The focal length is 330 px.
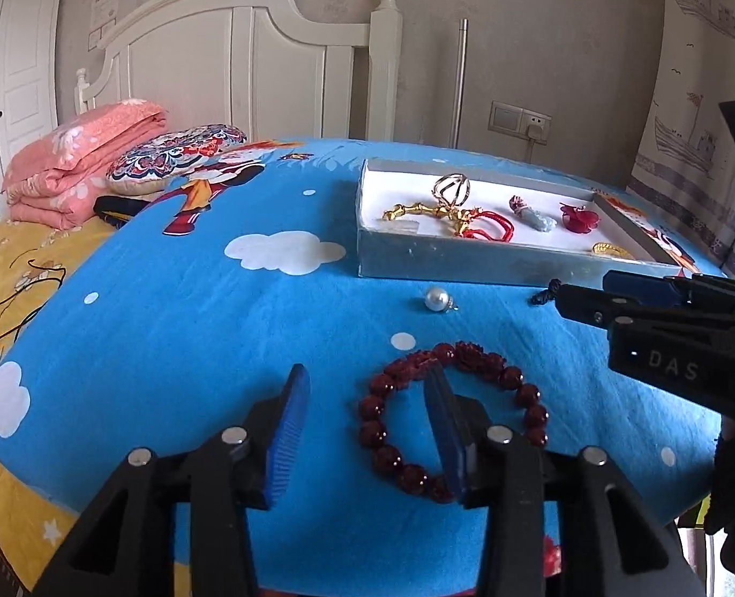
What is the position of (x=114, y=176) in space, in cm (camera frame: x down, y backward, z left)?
(-26.4, -53.2, 55.5)

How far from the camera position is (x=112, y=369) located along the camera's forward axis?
13.2 cm

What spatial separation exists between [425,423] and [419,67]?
90.3 centimetres

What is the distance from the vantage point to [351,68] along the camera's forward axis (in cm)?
72.6

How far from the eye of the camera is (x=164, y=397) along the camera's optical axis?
0.413 feet

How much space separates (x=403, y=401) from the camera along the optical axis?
0.14 metres

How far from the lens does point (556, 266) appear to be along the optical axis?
0.643ft

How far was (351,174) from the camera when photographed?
375 mm

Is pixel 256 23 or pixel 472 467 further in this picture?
pixel 256 23

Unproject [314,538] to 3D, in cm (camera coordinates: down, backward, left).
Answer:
(8.0, -8.8, 1.8)

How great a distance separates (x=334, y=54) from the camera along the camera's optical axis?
70.8cm

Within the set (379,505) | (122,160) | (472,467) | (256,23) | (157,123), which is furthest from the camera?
(157,123)

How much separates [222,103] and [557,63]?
1.00 metres

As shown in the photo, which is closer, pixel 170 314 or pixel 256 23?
pixel 170 314

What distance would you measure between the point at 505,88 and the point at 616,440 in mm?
889

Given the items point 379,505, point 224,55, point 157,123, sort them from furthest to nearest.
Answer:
point 157,123 → point 224,55 → point 379,505

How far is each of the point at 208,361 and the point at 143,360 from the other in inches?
1.51

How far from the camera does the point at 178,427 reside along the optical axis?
0.12m

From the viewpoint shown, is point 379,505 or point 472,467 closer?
point 472,467

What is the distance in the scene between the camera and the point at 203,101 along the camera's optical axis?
2.808 feet

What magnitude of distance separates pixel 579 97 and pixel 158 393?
103.1 cm

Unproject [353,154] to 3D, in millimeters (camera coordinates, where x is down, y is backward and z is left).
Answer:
(-204, -438, 20)

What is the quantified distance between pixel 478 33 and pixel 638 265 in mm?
798
